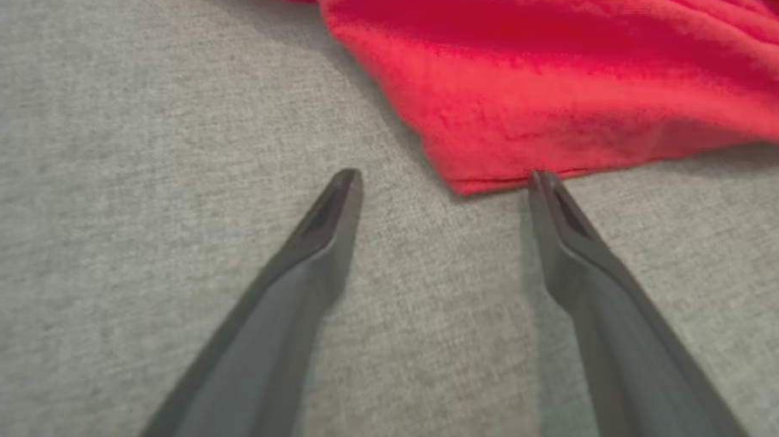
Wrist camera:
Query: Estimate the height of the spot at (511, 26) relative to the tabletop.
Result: Approximately 0.021 m
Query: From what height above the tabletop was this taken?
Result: Approximately 0.089 m
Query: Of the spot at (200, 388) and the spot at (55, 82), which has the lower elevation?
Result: The spot at (55, 82)
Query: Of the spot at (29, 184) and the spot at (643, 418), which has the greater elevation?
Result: The spot at (643, 418)
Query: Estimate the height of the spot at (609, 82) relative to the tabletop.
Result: Approximately 0.016 m
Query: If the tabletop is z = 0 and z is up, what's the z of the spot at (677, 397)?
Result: Approximately 0.030 m
